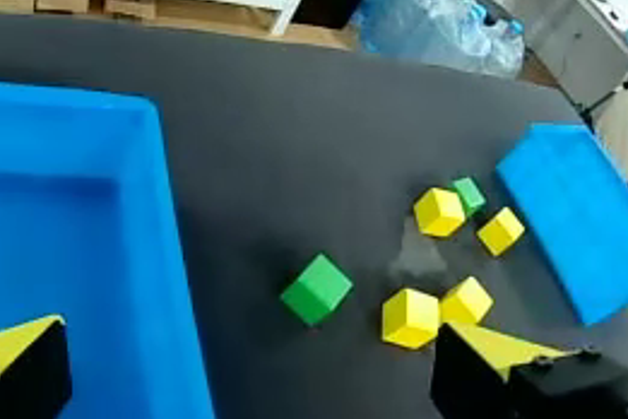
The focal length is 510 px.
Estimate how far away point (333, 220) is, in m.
0.388
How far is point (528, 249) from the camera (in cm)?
46.8
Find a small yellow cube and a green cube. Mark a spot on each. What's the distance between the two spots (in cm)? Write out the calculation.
Small yellow cube: pixel (501, 232), depth ~ 42.8 cm
Green cube: pixel (318, 287), depth ~ 30.5 cm
Offset across the image ~ 19.3 cm
Depth offset = 42.8 - 30.5 = 12.3 cm
Total distance = sqrt(offset across the image**2 + depth offset**2) = sqrt(19.3**2 + 12.3**2) = 22.9 cm
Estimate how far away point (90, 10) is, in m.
1.541
